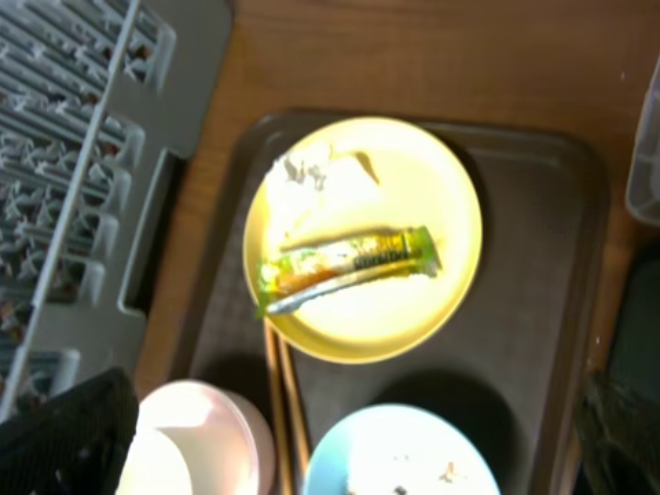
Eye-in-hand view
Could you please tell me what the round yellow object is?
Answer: It is a plate.
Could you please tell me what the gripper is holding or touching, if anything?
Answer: The gripper doesn't appear to be holding or touching anything.
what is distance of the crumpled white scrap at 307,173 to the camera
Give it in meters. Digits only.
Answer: 0.357
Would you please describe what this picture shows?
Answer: A brown tray on a wooden table holds a yellow plate with a green and yellow wrapped packet and a crumpled white scrap on it, along with a pair of wooden chopsticks, a pink dish and a light blue dish, with a grey plastic basket or crate to the left.
